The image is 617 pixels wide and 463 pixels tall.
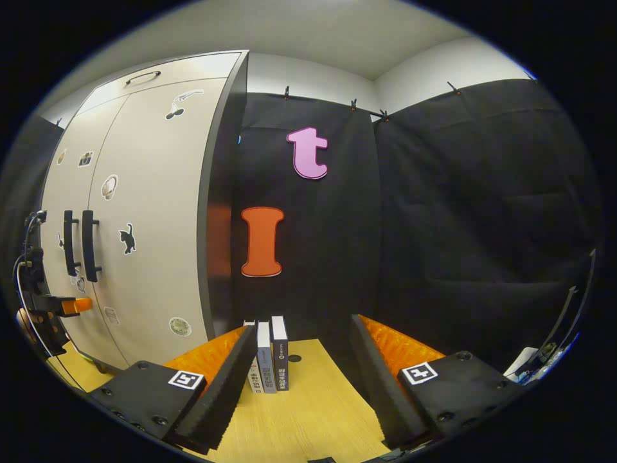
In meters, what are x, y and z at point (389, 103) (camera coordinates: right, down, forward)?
(0.615, -1.082, 1.143)

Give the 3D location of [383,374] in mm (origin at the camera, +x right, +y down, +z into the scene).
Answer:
(36, 74, 66)

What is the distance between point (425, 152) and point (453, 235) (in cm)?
42.1

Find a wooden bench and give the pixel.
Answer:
(309,411)

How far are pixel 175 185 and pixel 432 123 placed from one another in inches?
38.74

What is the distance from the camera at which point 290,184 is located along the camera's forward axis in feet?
2.761

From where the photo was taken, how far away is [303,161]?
860 mm

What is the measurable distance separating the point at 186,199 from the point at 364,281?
826 millimetres

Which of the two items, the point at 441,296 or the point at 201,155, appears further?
the point at 441,296

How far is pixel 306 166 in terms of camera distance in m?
0.862

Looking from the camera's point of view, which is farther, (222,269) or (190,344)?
(222,269)

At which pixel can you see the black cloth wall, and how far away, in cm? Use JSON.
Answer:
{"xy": [463, 225], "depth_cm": 58.8}

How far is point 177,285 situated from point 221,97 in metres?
0.405

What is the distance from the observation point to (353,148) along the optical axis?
3.011 ft

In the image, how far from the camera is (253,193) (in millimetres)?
802

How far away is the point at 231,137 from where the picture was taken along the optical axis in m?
0.462

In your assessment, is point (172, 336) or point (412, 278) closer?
point (172, 336)

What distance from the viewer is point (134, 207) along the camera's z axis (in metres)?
0.254

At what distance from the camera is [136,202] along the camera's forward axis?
25.5cm
